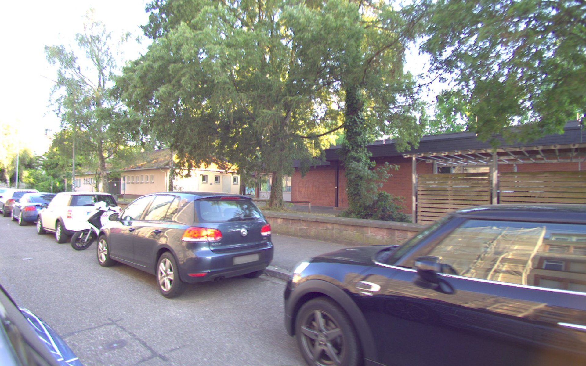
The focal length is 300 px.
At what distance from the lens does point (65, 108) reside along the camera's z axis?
73.6 ft

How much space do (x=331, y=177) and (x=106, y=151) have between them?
18608 mm

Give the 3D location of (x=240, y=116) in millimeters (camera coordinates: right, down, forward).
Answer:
(-1903, -2520, 12142)

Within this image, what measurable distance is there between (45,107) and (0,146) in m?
42.5

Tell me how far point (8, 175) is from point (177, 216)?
227ft

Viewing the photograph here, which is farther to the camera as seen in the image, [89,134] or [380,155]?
[89,134]

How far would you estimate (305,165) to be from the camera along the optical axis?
65.6 feet

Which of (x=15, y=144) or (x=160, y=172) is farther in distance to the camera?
(x=15, y=144)

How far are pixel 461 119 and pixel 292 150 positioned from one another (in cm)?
3920

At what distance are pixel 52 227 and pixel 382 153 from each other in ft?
49.2

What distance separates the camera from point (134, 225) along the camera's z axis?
508cm

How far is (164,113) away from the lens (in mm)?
9664

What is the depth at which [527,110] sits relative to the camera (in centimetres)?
605

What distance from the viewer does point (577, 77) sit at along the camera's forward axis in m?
4.66

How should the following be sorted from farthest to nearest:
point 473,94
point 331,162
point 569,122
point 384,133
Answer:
point 331,162 → point 384,133 → point 569,122 → point 473,94

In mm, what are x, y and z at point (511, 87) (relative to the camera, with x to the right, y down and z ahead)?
(3477, -1439, 4746)

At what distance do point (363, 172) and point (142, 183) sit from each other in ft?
96.7

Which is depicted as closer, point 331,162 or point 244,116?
point 244,116

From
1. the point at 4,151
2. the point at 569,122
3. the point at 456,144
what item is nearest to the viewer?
the point at 569,122

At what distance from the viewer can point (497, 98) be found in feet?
19.5

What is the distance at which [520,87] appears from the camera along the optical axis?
192 inches

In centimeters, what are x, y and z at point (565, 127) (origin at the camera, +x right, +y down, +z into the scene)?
(713, -137, 784)

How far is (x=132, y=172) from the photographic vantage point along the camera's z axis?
114 feet
